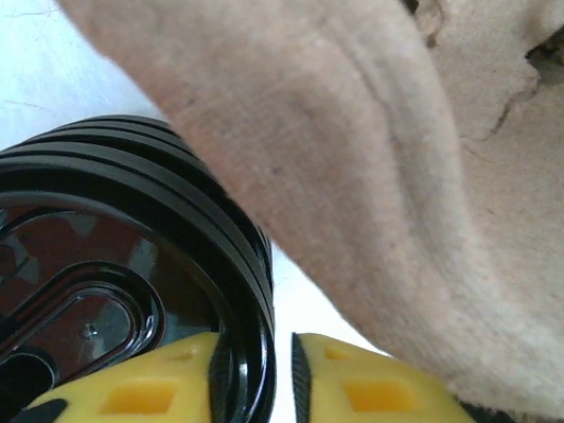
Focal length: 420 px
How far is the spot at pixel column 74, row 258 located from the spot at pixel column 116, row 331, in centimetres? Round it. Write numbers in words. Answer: Two centimetres.
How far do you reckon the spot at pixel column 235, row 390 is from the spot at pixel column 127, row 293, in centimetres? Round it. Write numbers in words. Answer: Three centimetres.
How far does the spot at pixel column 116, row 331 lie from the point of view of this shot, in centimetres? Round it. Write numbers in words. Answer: Ten centimetres.
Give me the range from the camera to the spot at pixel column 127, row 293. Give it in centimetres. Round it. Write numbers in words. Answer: Ten centimetres.
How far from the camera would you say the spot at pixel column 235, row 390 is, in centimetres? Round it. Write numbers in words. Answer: Nine centimetres.
